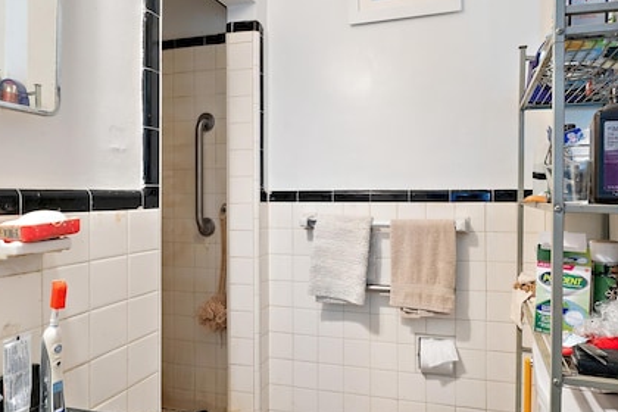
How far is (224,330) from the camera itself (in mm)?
2194

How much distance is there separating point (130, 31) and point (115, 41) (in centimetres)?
7

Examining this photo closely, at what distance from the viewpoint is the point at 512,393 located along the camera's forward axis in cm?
155

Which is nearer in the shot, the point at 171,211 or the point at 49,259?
the point at 49,259

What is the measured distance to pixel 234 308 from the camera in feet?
6.15

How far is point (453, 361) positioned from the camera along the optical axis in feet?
5.17

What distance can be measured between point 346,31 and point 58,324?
148cm

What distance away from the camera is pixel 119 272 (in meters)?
1.16

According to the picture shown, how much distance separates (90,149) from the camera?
110cm

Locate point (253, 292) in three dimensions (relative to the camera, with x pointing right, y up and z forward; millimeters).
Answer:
(-229, -375, 1841)

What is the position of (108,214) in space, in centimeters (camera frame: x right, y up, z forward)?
(-51, -2, 113)

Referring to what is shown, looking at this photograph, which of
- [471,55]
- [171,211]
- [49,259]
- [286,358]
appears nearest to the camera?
[49,259]

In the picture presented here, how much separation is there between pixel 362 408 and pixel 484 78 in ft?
4.84

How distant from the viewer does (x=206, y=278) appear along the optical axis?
2.26m

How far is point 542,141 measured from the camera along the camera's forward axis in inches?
54.3

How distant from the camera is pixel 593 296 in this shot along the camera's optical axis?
2.87 feet

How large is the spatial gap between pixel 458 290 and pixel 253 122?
44.4 inches

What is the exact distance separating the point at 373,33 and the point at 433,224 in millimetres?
860

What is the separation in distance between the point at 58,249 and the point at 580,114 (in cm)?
157

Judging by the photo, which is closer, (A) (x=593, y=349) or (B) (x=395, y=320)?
(A) (x=593, y=349)

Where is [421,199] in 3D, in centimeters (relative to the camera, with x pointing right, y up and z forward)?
(48, 3, 166)

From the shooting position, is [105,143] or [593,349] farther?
[105,143]

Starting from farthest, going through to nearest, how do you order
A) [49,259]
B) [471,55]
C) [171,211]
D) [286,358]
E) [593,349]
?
[171,211], [286,358], [471,55], [49,259], [593,349]
